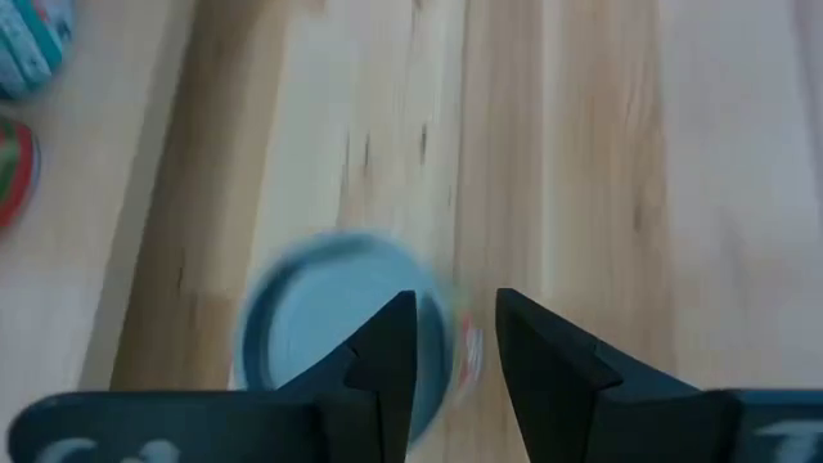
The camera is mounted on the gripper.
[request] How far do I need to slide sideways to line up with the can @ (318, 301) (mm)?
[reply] 40 millimeters left
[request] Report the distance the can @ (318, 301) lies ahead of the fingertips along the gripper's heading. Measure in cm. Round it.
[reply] approximately 2 centimeters
